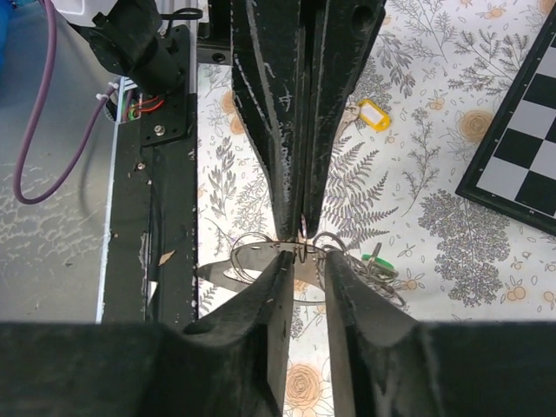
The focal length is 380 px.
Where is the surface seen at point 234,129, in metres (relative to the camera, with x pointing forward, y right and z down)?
(0.492, -0.055, -0.101)

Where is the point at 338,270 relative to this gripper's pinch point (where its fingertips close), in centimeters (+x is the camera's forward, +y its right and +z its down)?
(-3.2, 0.6, -0.1)

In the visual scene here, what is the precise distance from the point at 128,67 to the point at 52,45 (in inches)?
3.04

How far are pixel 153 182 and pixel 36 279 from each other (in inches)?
7.74

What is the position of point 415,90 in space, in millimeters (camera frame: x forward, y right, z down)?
(427, 161, -138)

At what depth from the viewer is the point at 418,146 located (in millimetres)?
402

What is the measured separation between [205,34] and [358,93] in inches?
12.39

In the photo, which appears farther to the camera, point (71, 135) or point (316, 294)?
point (71, 135)

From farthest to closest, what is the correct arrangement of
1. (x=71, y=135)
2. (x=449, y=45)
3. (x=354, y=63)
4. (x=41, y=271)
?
(x=71, y=135)
(x=41, y=271)
(x=449, y=45)
(x=354, y=63)

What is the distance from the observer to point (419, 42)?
0.448 meters

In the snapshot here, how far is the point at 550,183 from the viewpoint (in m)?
0.326

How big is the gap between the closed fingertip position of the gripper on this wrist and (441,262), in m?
0.255

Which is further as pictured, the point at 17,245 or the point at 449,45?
the point at 17,245

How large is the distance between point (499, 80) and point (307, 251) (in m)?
0.367

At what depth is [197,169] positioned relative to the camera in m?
0.489

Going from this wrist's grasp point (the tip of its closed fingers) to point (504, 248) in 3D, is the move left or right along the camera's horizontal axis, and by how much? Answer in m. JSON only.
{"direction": "right", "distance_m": 0.204}

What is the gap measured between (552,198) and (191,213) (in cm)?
38.6

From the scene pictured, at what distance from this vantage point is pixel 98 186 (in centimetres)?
53.1

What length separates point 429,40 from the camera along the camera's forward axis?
0.444 metres

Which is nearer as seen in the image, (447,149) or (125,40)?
(447,149)

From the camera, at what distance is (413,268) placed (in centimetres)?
36.1

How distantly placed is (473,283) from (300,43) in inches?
12.00

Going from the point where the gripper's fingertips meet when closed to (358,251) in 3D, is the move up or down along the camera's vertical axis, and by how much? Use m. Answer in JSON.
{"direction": "down", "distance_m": 0.025}

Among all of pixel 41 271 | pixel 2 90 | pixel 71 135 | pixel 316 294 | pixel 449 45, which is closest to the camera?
pixel 316 294

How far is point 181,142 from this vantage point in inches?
20.16

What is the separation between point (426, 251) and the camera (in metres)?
0.363

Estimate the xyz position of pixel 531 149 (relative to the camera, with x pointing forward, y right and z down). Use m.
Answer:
(0.342, 0.245, -0.057)
